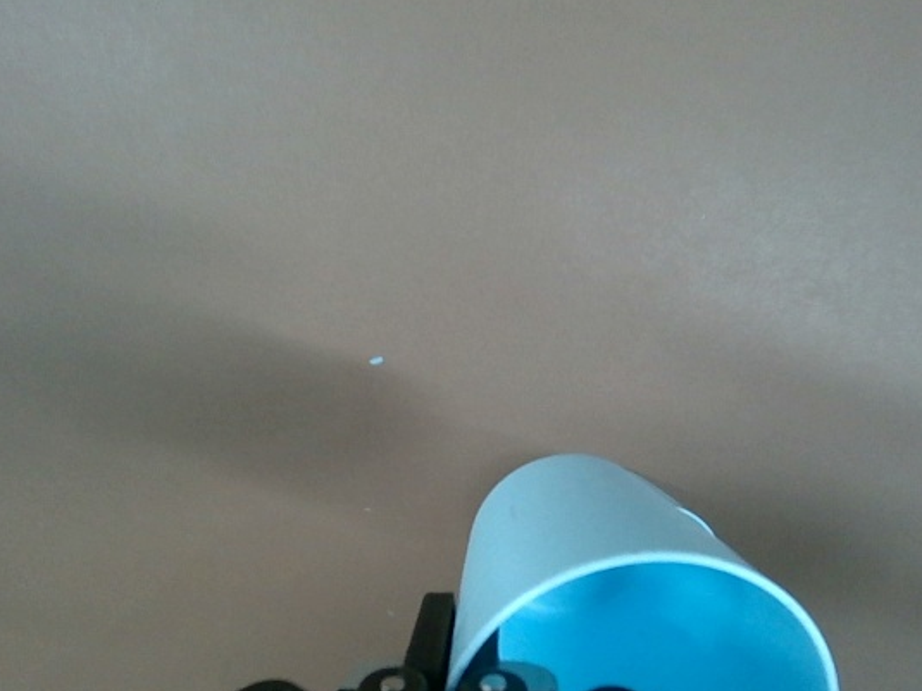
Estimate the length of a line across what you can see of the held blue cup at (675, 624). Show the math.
True size ≈ 6.7 cm
Endpoints: (455, 635), (811, 618)
Size in the image = √((811 − 455)² + (635 − 618)²) = 356 px
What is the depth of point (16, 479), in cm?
37.4
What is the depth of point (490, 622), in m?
0.12
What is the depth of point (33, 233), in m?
0.34
